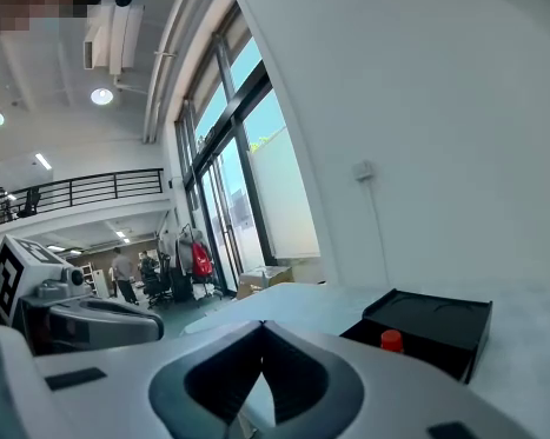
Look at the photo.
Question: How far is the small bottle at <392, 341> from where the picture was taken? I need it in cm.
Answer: 19.6 cm

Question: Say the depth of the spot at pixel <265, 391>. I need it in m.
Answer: 0.254 m

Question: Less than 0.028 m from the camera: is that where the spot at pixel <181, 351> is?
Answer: Nope

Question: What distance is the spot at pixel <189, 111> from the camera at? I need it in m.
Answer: 3.497 m

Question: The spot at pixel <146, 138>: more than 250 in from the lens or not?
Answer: Nope

